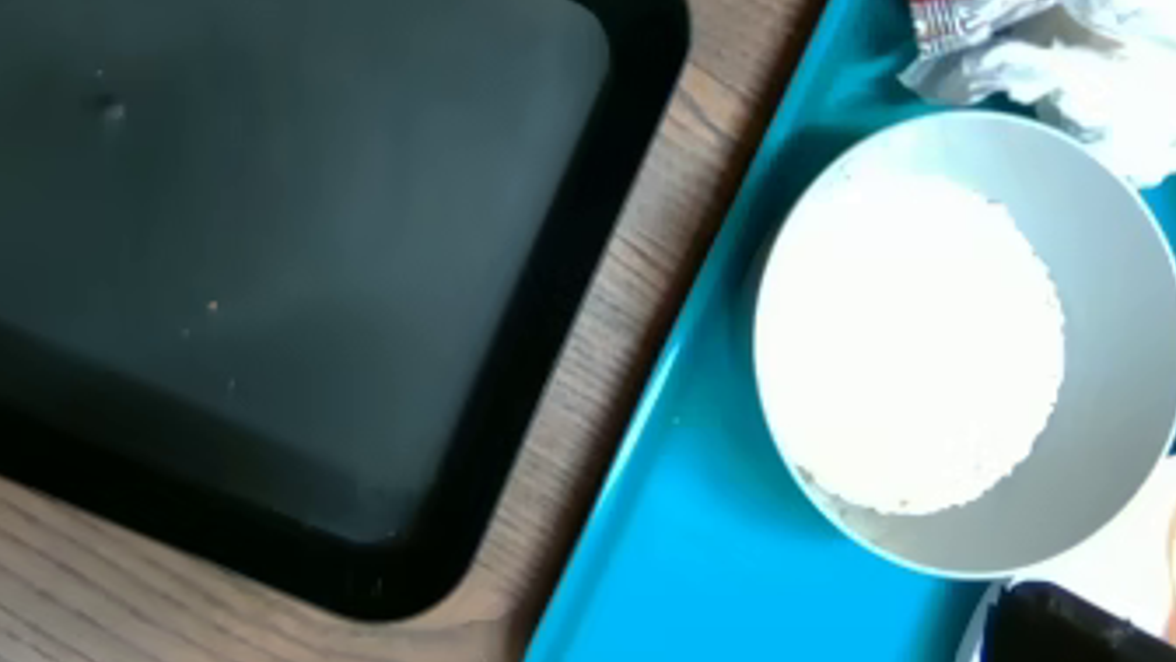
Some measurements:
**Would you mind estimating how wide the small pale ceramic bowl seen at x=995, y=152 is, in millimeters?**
115 millimeters.

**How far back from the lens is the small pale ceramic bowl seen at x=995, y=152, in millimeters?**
311 millimeters.

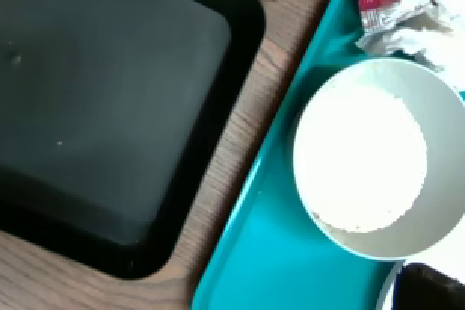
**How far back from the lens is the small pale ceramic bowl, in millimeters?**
310 millimeters.

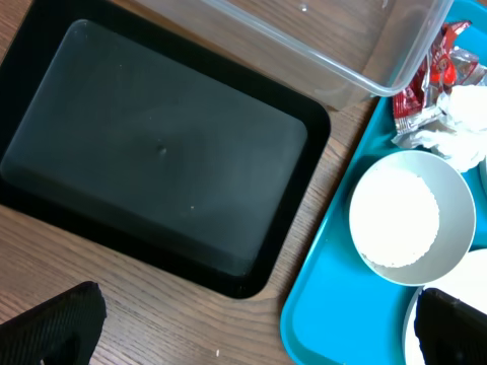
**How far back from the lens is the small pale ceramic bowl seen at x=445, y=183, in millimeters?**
313 millimeters.

